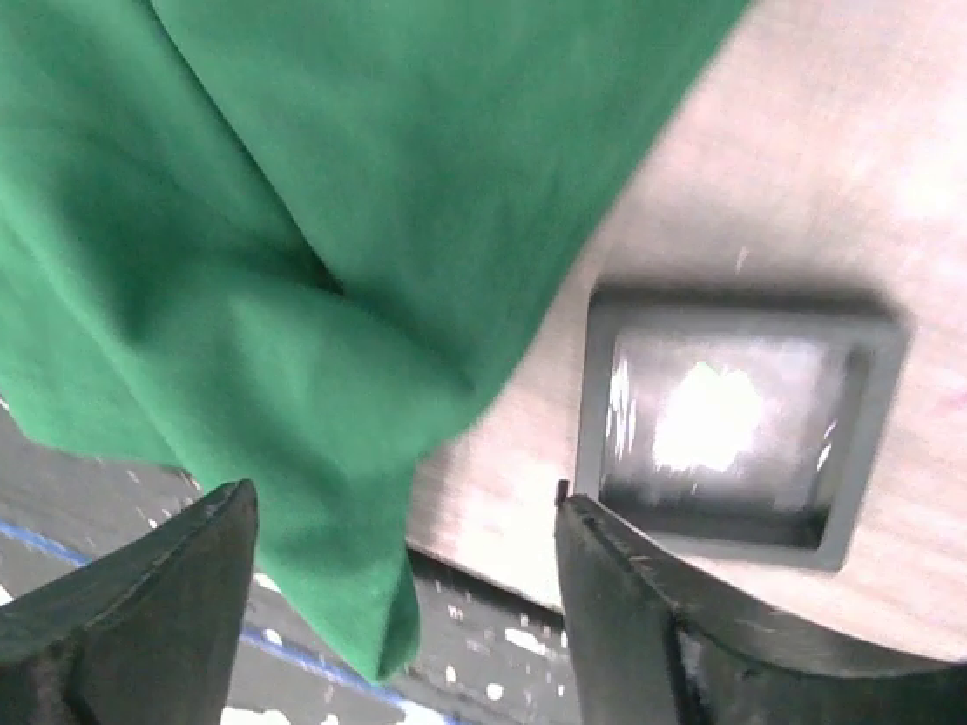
1. If the camera were level and pointing due south, would the brooch be toward the east or west? Answer in JSON.
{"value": "west"}
2. If this photo were printed as a transparency, would the brooch appear on the left or right when viewed face-down? Answer in JSON.
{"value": "left"}
